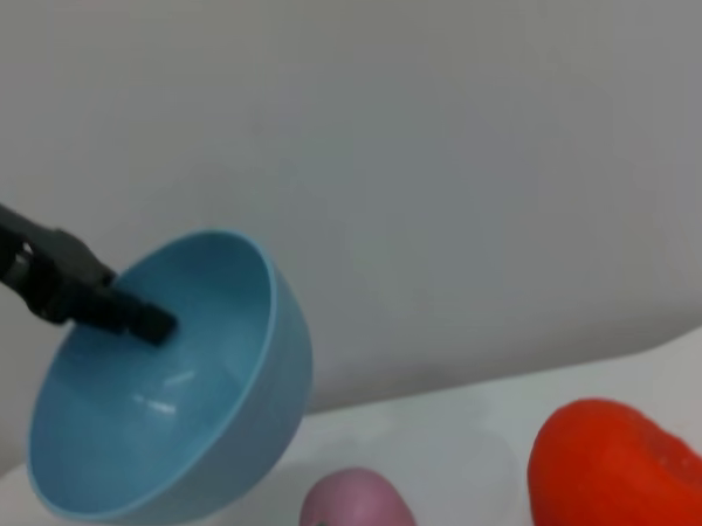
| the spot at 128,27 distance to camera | 0.518 meters. |
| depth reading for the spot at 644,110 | 0.399 meters. |
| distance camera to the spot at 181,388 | 0.373 meters. |
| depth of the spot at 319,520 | 0.348 meters. |
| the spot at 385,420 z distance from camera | 0.506 meters. |
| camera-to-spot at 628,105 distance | 0.401 meters. |
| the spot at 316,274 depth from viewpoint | 0.545 meters. |
